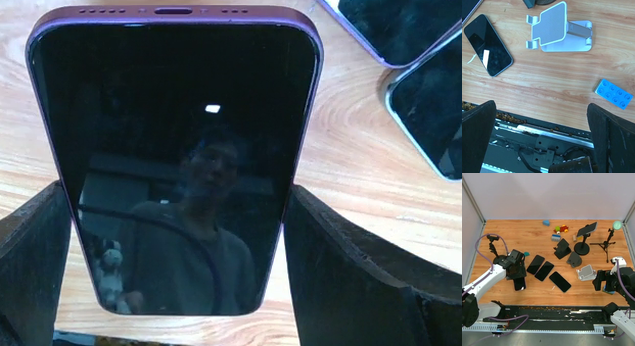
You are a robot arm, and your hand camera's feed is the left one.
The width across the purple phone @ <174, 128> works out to 6.8 centimetres.
